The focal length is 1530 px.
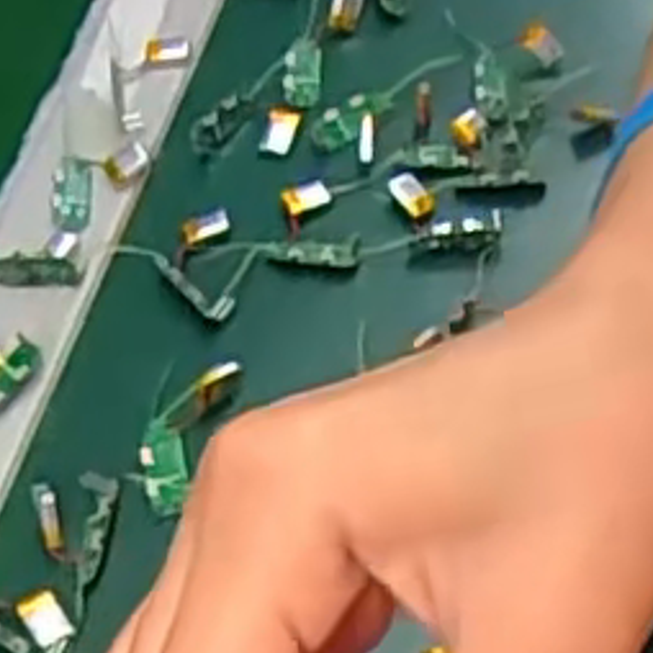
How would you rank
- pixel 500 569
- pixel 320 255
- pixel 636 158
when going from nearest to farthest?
1. pixel 500 569
2. pixel 636 158
3. pixel 320 255

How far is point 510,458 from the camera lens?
22.3 centimetres

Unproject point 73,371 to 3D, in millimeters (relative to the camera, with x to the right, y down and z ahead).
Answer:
(-73, 13, 452)

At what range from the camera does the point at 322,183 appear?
479 millimetres

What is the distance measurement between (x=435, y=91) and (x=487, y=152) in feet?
0.091

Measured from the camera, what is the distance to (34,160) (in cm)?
50.6

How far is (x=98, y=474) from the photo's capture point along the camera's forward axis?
430 mm

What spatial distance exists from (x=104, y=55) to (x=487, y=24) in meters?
0.129

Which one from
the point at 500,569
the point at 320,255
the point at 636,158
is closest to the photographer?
the point at 500,569

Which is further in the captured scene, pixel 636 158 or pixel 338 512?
pixel 636 158

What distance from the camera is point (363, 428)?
0.730 ft

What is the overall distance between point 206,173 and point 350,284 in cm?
6.7

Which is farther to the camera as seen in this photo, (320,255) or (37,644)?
(320,255)

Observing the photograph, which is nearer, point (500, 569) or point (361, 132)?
point (500, 569)

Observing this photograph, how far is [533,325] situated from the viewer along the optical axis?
9.59 inches

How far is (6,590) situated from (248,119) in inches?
6.63

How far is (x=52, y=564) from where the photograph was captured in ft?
1.386

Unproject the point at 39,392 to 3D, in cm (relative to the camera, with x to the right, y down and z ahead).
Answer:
(-8.2, 1.8, 45.1)

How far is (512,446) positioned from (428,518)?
16mm

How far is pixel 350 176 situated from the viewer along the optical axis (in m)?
0.486

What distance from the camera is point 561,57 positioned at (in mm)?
497

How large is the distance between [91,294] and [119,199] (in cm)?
4.2

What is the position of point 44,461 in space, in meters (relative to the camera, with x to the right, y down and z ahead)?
(-0.078, 0.037, 0.435)
